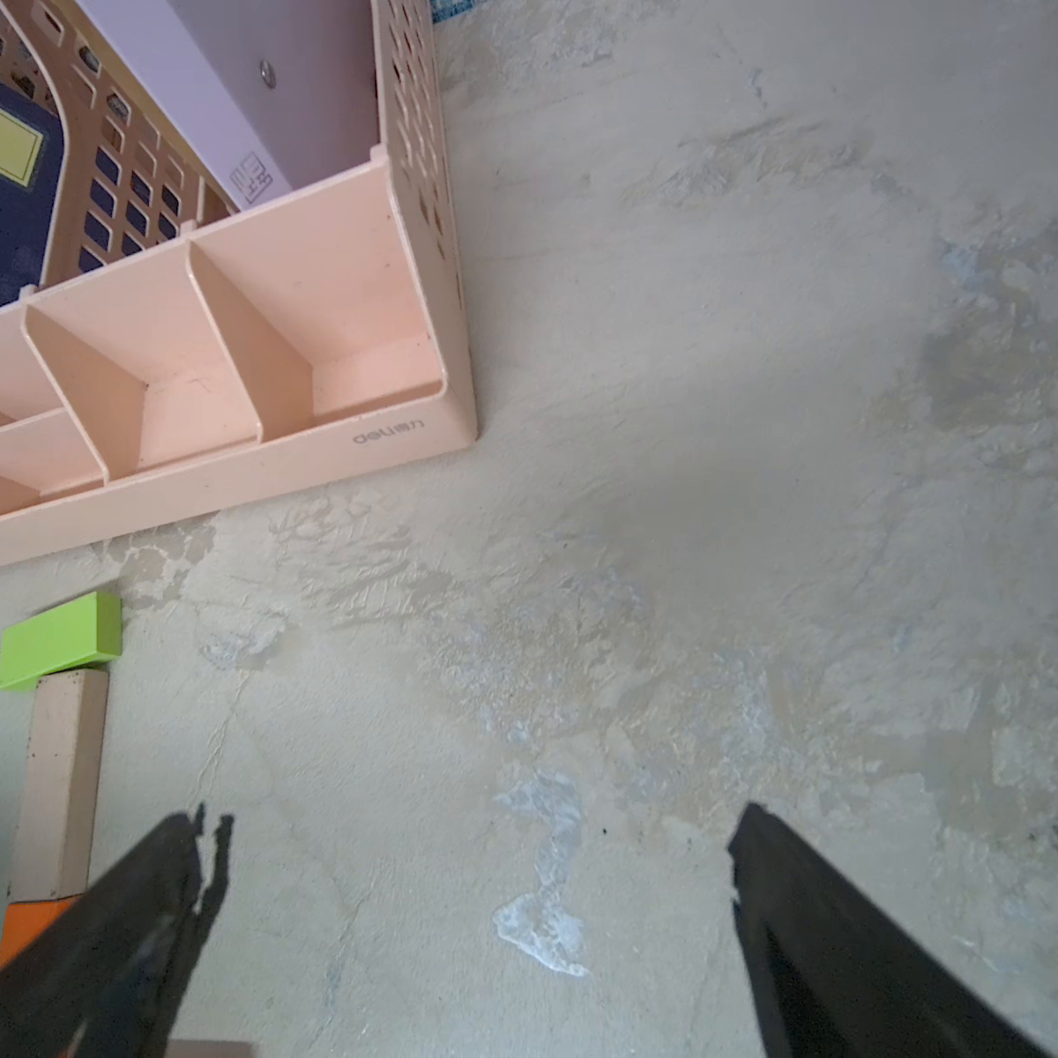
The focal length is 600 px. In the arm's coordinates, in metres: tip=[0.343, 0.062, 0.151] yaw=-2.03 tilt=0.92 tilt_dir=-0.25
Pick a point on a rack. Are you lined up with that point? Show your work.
Rack: pixel (144, 477)
Where the gripper would land, going straight down: (568, 837)
Gap right in the image ~ -0.172 m
Gap up in the image ~ 0.132 m
Image right, in the arm's axes = (cos(yaw), sin(yaw)) = (cos(-2.03), sin(-2.03)) = (-0.443, -0.896)
Image up, in the arm's axes = (-sin(yaw), cos(yaw)) = (0.896, -0.443)
Move = gap right * image right + gap up * image up = -0.172 * (-0.443, -0.896) + 0.132 * (0.896, -0.443) = (0.194, 0.096) m
Goal = tip + move = (0.343, 0.062) + (0.194, 0.096) = (0.537, 0.158) m
Distance to move = sqrt(0.194**2 + 0.096**2) = 0.216 m
Lined up (within 0.02 m)? 0.216 >= 0.02, so no
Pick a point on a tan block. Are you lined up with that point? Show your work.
Tan block: pixel (59, 787)
Where the gripper would land, going straight down: (568, 837)
Gap right in the image ~ -0.225 m
Gap up in the image ~ 0.016 m
Image right, in the arm's axes = (cos(yaw), sin(yaw)) = (cos(-2.03), sin(-2.03)) = (-0.443, -0.896)
Image up, in the arm's axes = (-sin(yaw), cos(yaw)) = (0.896, -0.443)
Move = gap right * image right + gap up * image up = -0.225 * (-0.443, -0.896) + 0.016 * (0.896, -0.443) = (0.114, 0.195) m
Goal = tip + move = (0.343, 0.062) + (0.114, 0.195) = (0.457, 0.257) m
Distance to move = sqrt(0.114**2 + 0.195**2) = 0.226 m
Lined up (within 0.02 m)? 0.226 >= 0.02, so no
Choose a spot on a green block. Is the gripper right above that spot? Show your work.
Green block: pixel (59, 638)
Where the gripper would land, going straight down: (568, 837)
Gap right in the image ~ -0.242 m
Gap up in the image ~ 0.079 m
Image right, in the arm's axes = (cos(yaw), sin(yaw)) = (cos(-2.03), sin(-2.03)) = (-0.443, -0.896)
Image up, in the arm's axes = (-sin(yaw), cos(yaw)) = (0.896, -0.443)
Move = gap right * image right + gap up * image up = -0.242 * (-0.443, -0.896) + 0.079 * (0.896, -0.443) = (0.178, 0.182) m
Goal = tip + move = (0.343, 0.062) + (0.178, 0.182) = (0.521, 0.244) m
Distance to move = sqrt(0.178**2 + 0.182**2) = 0.255 m
Lined up (within 0.02 m)? 0.255 >= 0.02, so no
